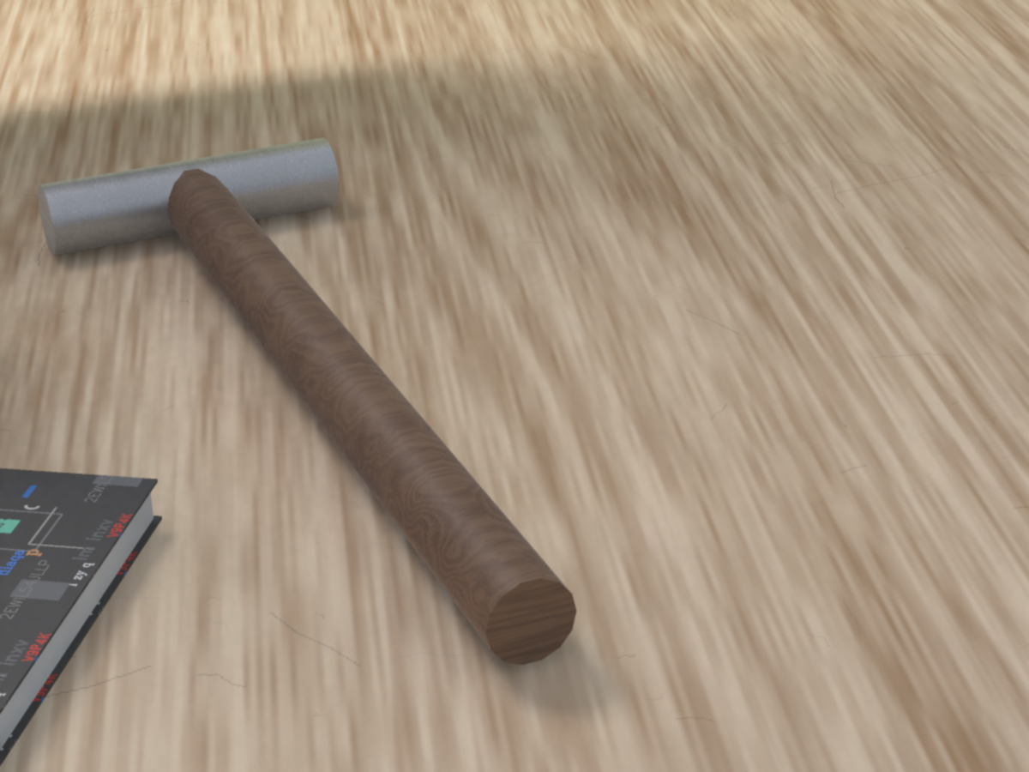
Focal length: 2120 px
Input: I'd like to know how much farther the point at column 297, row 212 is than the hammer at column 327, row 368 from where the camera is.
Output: 0.177 metres
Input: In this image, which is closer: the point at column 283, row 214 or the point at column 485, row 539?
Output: The point at column 485, row 539
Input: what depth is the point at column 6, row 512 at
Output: 0.591 metres
